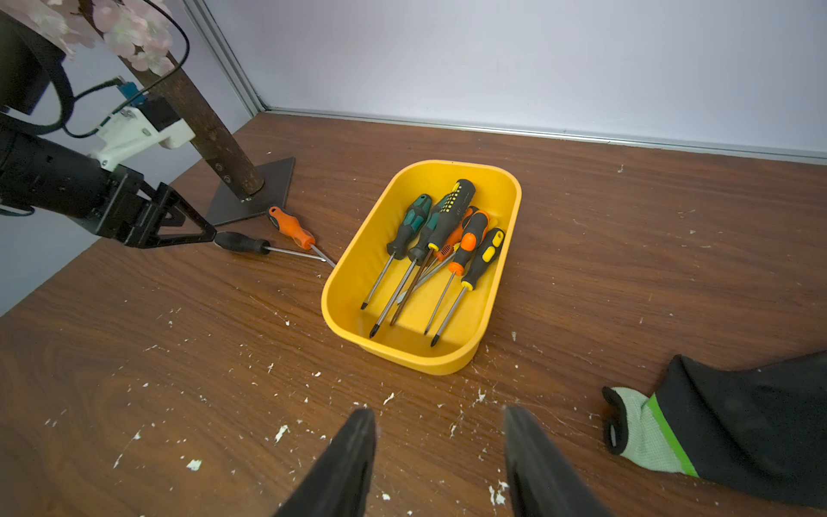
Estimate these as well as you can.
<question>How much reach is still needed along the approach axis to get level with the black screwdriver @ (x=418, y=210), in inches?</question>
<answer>about 12.5 inches</answer>
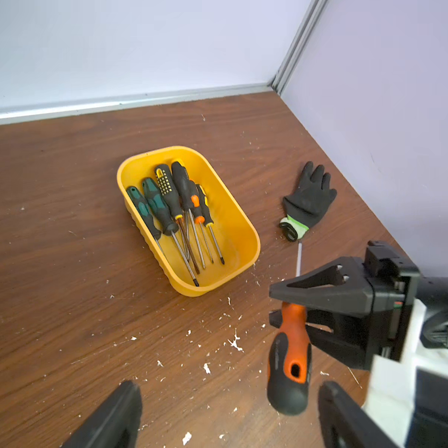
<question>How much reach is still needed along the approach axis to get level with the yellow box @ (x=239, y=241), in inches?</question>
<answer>about 13.7 inches</answer>
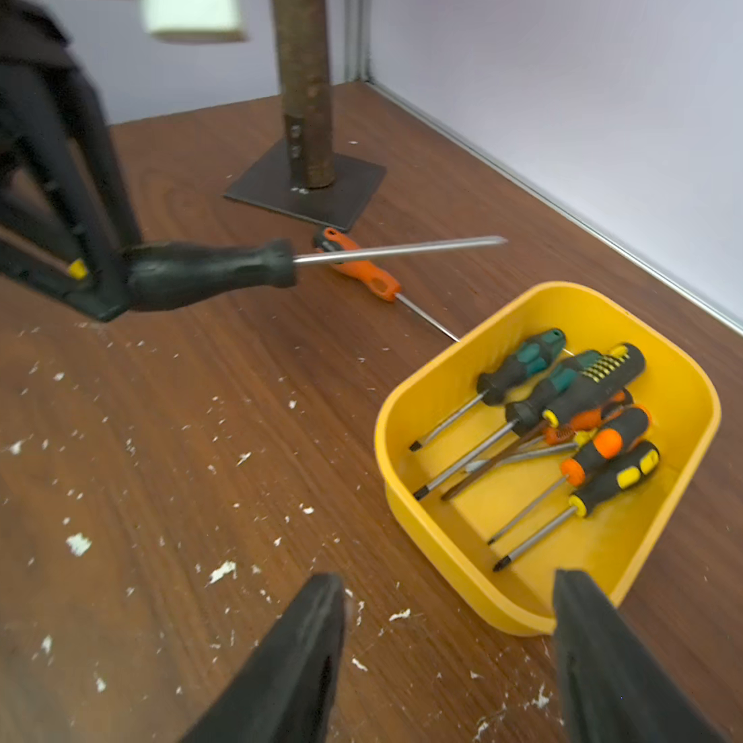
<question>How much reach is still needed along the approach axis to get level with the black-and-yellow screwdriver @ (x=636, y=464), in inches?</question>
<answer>about 8.0 inches</answer>
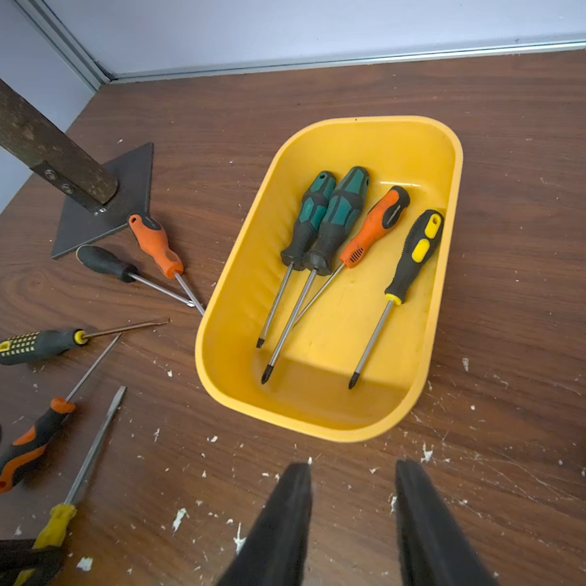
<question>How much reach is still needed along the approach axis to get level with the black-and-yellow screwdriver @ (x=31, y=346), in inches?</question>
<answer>about 8.9 inches</answer>
